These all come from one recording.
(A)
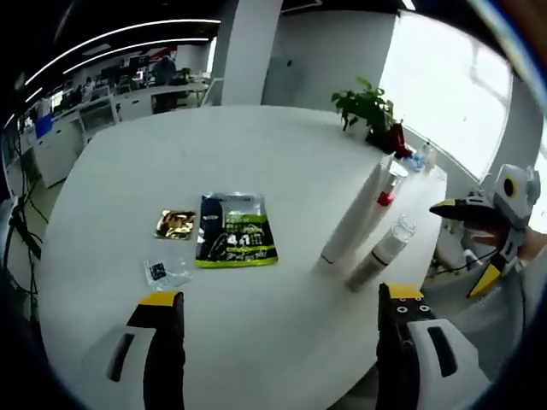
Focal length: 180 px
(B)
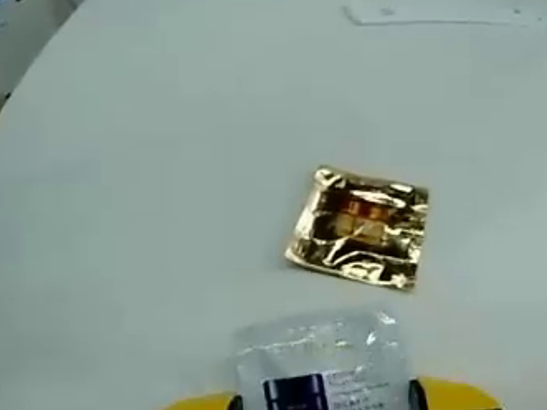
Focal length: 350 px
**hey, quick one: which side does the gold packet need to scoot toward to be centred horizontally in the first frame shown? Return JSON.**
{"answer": "right"}

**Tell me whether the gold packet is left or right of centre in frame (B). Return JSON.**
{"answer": "right"}

